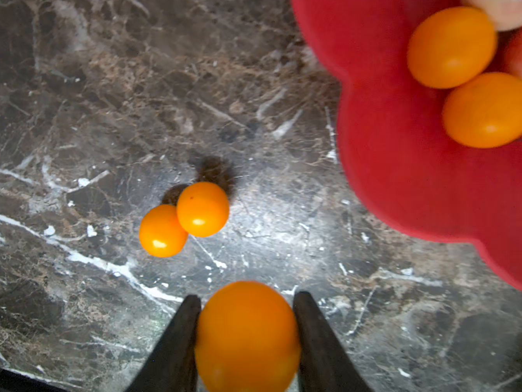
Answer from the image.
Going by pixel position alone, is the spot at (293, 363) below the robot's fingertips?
yes
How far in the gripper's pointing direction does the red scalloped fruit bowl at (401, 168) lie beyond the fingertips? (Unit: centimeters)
4.8
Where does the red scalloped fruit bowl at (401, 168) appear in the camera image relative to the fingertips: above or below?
above
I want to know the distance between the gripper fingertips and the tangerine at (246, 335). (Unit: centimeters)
2.2
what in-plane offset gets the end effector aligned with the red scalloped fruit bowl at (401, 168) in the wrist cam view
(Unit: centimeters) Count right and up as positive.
[+7.2, +2.8]
